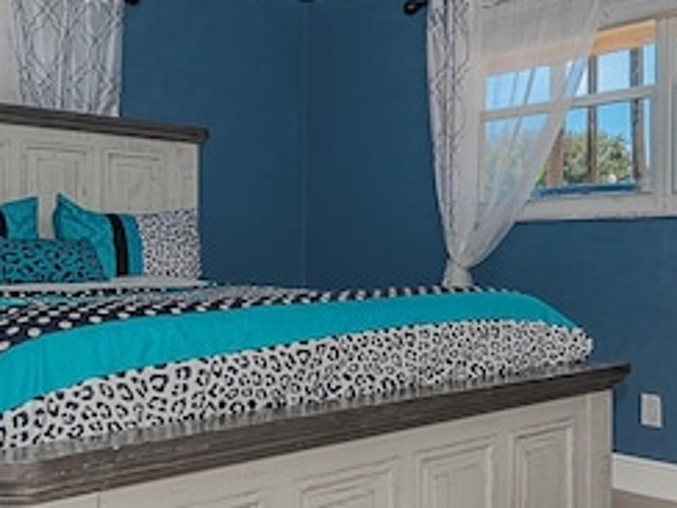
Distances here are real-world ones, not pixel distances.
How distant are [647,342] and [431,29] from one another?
1838 millimetres

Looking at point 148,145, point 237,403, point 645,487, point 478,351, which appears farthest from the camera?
point 148,145

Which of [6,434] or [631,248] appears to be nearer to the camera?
[6,434]

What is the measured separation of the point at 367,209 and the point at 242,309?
2959 millimetres

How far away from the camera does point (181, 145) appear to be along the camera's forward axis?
4461mm

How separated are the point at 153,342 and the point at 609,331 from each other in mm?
2503

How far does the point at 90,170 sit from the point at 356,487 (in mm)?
2582

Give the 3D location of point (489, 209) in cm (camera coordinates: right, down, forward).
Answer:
(71, -21, 411)

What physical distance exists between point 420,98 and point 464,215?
74 centimetres

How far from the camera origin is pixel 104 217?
378cm

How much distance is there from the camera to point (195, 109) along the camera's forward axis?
4662 millimetres

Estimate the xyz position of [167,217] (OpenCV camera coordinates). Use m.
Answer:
(-0.77, -0.17, 3.95)

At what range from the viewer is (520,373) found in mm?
2470

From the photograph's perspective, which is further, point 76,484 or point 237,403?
point 237,403

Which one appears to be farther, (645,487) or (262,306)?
(645,487)

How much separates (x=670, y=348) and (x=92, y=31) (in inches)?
116

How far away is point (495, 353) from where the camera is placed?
2.42 m

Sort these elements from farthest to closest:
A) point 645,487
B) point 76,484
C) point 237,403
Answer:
point 645,487 > point 237,403 > point 76,484

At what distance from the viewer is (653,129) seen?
11.9 ft

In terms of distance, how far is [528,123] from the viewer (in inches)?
155

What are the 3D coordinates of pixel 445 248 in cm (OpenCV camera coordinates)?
(54, -3, 442)

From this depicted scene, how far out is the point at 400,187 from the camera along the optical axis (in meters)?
4.67

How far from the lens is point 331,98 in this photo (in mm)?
5070
